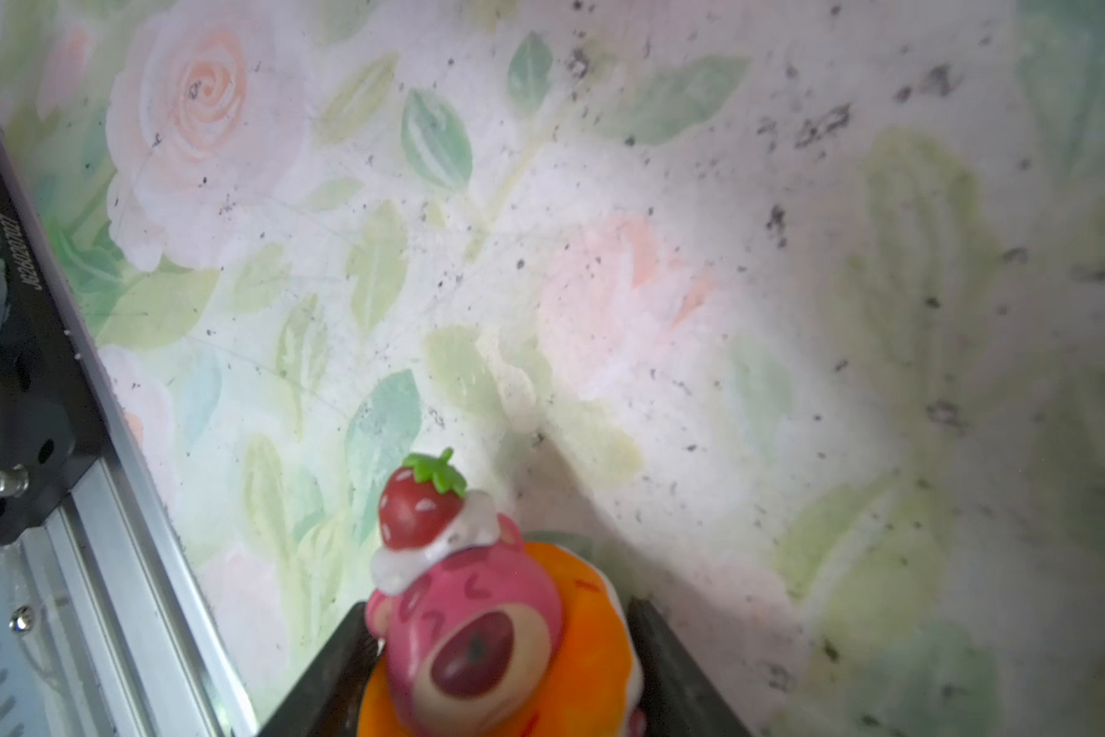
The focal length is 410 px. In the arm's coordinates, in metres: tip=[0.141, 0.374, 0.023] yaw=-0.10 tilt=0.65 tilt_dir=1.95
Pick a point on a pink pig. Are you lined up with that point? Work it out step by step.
Pink pig: pixel (468, 631)
Where the gripper would land if it went straight down: (499, 626)
Error right in the image ≈ 0.005 m (as if seen from straight overhead; perspective puts the point's pixel left of the landing spot)
Error up in the image ≈ 0.011 m
Image right, in the arm's axes = (cos(yaw), sin(yaw)) = (cos(-0.10), sin(-0.10)) = (0.995, -0.100)
Image up, in the arm's axes = (-sin(yaw), cos(yaw)) = (0.100, 0.995)
Move = error right · image right + error up · image up = 0.005 · (0.995, -0.100) + 0.011 · (0.100, 0.995) = (0.006, 0.010) m
Target = tip + move = (0.141, 0.374) + (0.006, 0.010) = (0.147, 0.384) m
Distance to move = √(0.006² + 0.010²) = 0.012 m
Lined up (within 0.02 m)? 0.012 < 0.02, so yes
